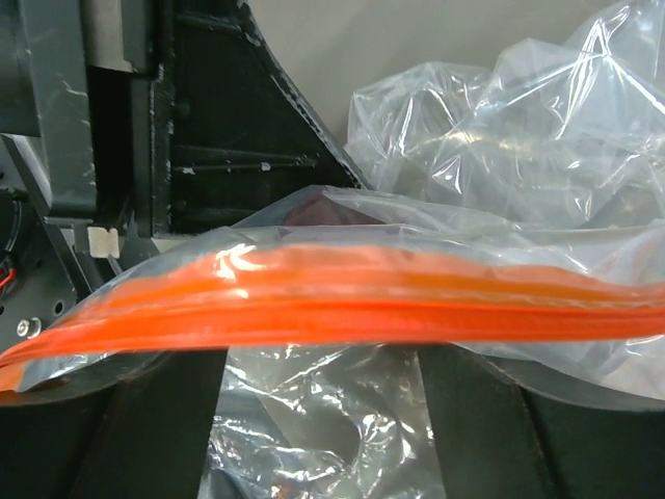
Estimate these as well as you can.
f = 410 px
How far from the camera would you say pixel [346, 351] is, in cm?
Maybe 16.0 cm.
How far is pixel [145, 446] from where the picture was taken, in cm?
Pixel [145, 446] sits about 8.0 cm away.
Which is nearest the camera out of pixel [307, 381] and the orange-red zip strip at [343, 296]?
That would be the orange-red zip strip at [343, 296].
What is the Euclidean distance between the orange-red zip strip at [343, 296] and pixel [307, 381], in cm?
About 9.0 cm.
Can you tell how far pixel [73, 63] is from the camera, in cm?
I'd estimate 8.5 cm.
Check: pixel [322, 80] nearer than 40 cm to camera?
yep
